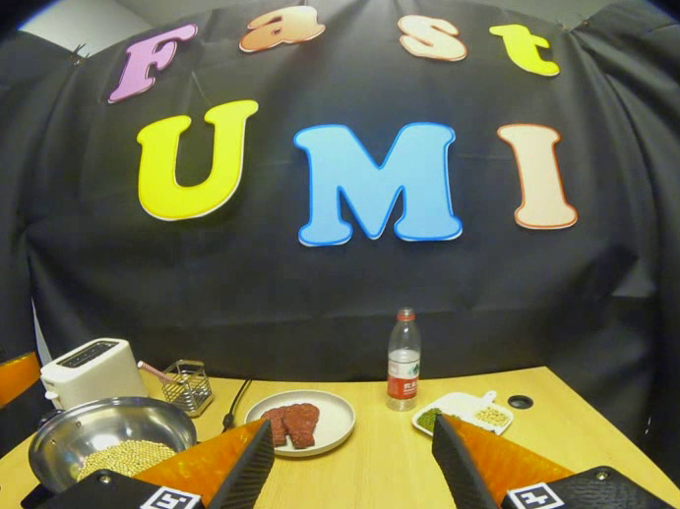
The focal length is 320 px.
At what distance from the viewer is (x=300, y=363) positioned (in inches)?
27.05

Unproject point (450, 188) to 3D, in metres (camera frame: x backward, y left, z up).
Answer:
(-0.642, -0.235, 0.168)

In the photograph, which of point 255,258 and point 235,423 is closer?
point 235,423

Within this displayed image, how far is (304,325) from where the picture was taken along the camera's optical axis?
68.4 centimetres

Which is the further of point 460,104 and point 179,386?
point 460,104

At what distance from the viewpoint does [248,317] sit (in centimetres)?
68.9

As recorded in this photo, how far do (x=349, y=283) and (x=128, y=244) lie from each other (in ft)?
1.882

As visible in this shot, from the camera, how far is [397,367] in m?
0.537

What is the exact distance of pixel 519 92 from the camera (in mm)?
614

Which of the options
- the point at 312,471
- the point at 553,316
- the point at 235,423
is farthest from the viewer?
the point at 553,316

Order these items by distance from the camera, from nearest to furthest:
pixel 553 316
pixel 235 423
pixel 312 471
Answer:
pixel 312 471 < pixel 235 423 < pixel 553 316

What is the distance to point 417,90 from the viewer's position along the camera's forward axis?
0.642 metres

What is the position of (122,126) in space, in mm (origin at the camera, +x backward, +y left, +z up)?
(-671, 615, 445)

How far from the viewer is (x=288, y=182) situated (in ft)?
2.205

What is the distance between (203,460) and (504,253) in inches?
27.12

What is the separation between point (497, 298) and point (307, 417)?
19.34 inches

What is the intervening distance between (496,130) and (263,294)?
2.270 ft

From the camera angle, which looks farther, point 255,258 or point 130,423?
point 255,258

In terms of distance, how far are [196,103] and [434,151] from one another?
0.606 m

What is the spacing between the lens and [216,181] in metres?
0.662

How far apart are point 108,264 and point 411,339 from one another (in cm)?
77.6

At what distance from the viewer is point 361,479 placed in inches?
13.75

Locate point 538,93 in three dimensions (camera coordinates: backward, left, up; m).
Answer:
(-0.605, -0.509, 0.508)
